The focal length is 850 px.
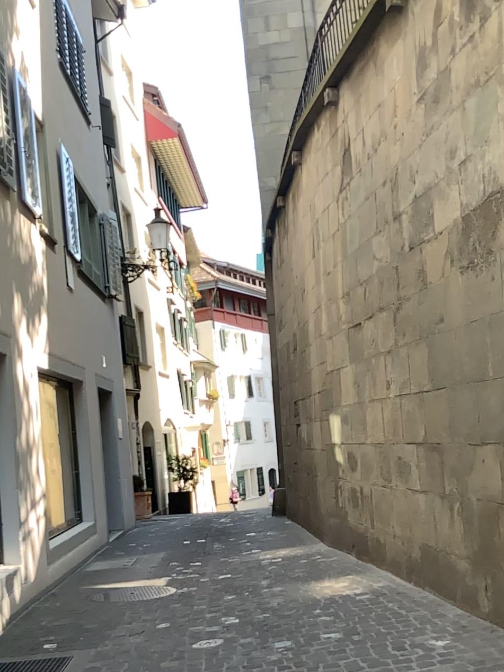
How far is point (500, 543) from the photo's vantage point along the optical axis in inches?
179

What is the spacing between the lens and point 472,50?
15.7 feet

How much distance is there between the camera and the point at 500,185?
4466 millimetres

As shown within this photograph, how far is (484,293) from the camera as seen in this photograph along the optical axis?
4.73 m

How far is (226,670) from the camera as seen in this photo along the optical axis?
171 inches
